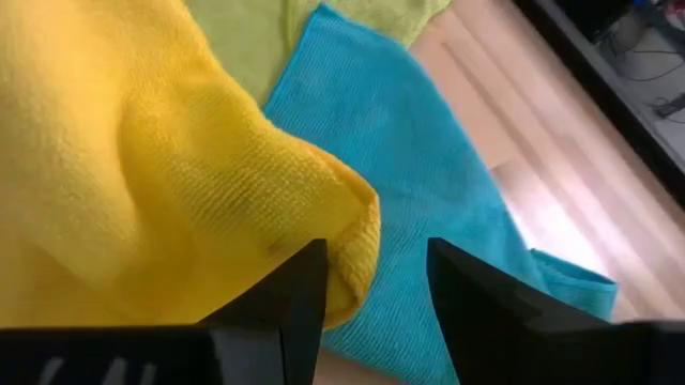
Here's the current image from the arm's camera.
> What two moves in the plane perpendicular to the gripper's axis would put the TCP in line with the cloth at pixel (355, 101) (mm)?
Shift 6 mm to the left and 34 mm up.
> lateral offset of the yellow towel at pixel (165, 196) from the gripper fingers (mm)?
It's 82 mm to the left.
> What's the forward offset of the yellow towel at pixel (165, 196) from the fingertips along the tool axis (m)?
0.031 m or so.
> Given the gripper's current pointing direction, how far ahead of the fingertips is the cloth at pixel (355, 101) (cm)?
12.2 cm ahead.
